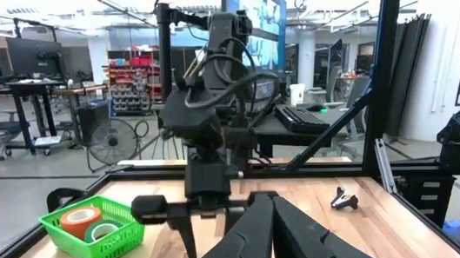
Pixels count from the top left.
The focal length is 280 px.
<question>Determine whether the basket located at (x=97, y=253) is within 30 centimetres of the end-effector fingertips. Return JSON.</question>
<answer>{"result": false}</answer>
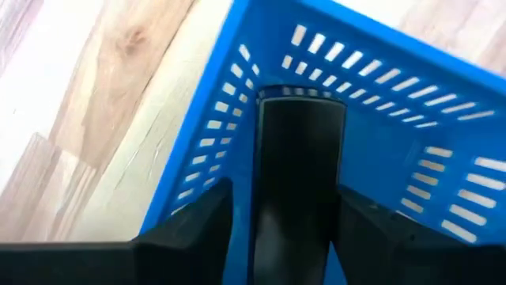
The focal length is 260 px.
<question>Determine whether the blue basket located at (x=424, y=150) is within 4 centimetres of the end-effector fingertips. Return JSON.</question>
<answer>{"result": false}</answer>
